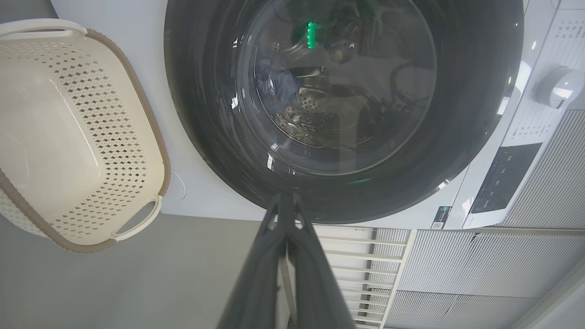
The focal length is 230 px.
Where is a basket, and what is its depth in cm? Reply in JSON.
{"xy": [84, 159], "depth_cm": 41.7}
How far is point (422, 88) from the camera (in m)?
0.31
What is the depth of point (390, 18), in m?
0.29
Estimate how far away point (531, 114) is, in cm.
29.2
